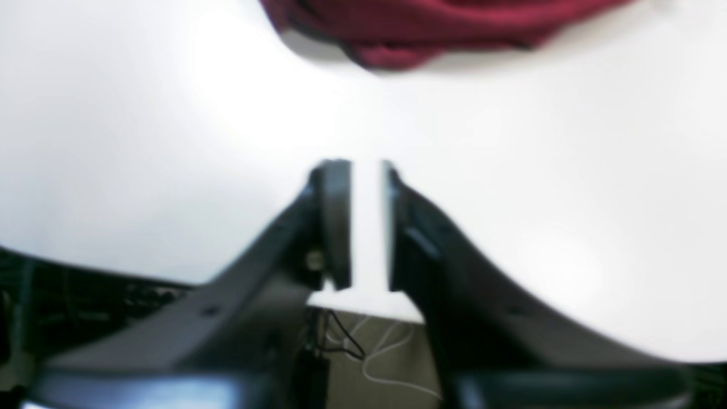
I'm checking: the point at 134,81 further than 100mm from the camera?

yes

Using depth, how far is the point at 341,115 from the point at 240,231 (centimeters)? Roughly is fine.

About 9cm, straight-line.

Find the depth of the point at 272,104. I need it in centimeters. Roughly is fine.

Estimated at 20cm.

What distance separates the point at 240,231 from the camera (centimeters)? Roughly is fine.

Somewhere near 18cm.

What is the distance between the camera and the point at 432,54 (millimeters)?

Close to 203mm.

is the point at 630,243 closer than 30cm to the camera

yes

